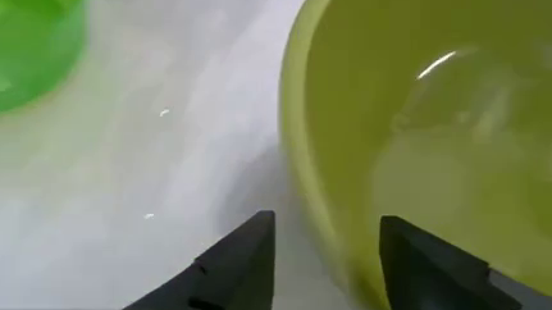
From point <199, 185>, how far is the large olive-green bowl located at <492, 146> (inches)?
I'd say 5.2in.
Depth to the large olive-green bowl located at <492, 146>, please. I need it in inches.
I'd estimate 7.3in.
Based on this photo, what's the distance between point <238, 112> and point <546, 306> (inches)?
Approximately 6.7in.
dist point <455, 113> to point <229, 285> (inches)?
I get 6.1in.
